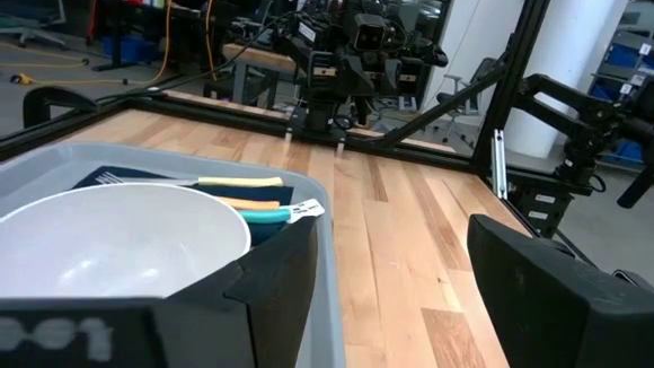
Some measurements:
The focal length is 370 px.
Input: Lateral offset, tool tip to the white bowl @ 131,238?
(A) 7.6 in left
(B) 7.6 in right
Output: (A) 7.6 in left
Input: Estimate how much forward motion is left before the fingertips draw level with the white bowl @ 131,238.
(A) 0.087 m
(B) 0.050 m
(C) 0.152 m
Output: (C) 0.152 m
